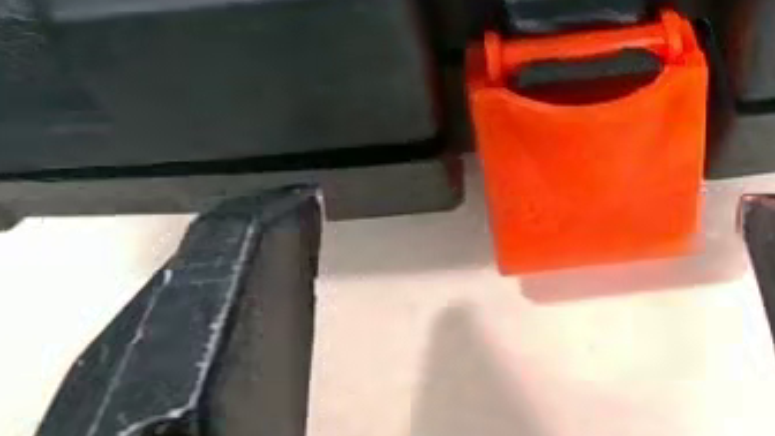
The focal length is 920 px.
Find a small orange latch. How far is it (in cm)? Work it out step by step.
Location: (593, 162)
Opposite edges: (479, 156), (704, 130)
Apparent size = sqrt((704 - 479)**2 + (156 - 130)**2) = 226 px
Real size ~ 2.5 cm
Distance from the camera = focal length * real size / apparent size = 920 * 2.5 / 226 = 10.2 cm
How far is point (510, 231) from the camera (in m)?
0.112
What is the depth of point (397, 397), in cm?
13.3
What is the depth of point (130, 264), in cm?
14.5
